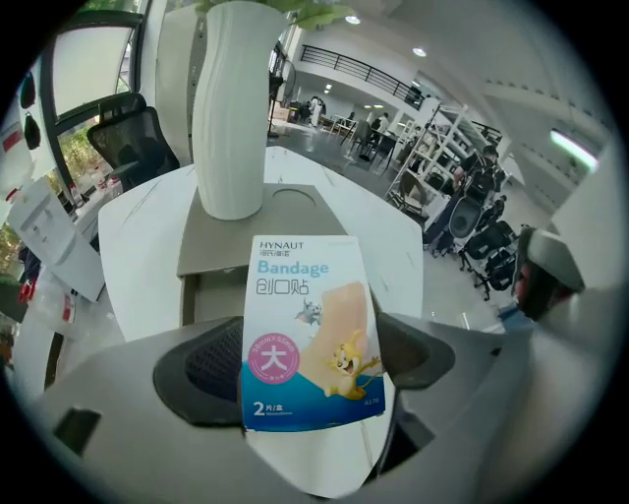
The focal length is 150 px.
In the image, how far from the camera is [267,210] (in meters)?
0.226

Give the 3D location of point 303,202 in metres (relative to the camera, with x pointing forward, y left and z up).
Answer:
(0.271, 0.018, 0.087)

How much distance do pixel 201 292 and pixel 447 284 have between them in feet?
8.062

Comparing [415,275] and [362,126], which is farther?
[362,126]

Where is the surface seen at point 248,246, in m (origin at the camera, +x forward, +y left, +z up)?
(0.174, 0.080, 0.002)

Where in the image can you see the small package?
(309, 335)

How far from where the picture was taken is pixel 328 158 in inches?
98.07

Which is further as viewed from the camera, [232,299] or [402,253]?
[402,253]

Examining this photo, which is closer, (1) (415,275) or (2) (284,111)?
(1) (415,275)

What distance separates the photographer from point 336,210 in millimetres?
378

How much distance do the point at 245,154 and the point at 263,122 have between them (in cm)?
4.4

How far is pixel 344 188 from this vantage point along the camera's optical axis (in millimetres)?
480

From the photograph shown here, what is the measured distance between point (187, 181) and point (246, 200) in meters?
0.278

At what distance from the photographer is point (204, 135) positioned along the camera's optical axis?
111 millimetres

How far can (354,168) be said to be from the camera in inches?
104.84

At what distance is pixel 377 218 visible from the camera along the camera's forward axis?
16.42 inches

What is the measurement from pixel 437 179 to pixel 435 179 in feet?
0.133

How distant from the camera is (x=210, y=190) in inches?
6.19
